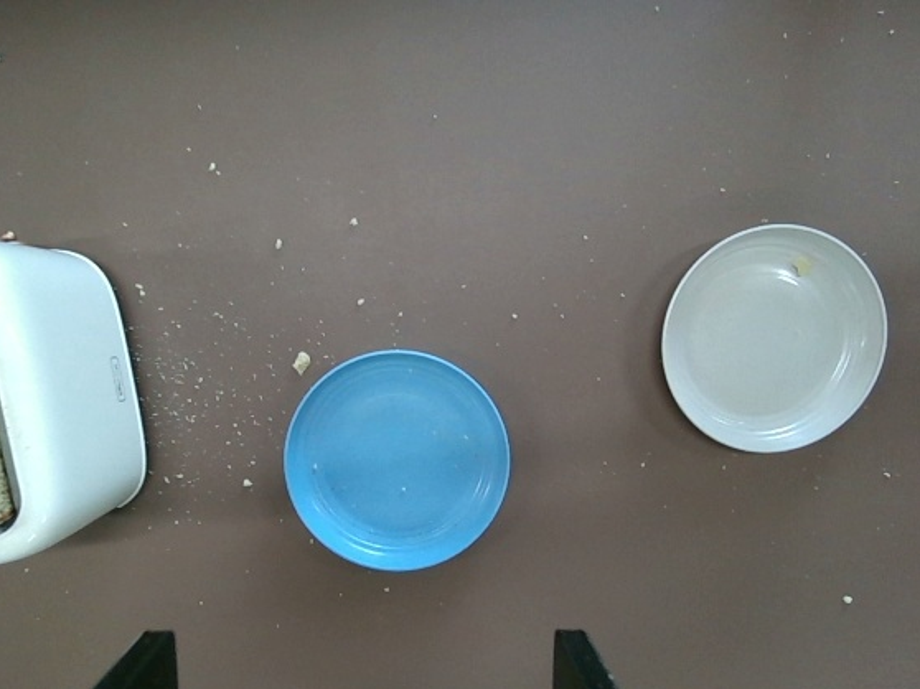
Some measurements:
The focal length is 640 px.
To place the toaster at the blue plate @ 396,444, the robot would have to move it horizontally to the right in the image.
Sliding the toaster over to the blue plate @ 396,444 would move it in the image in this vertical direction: down.
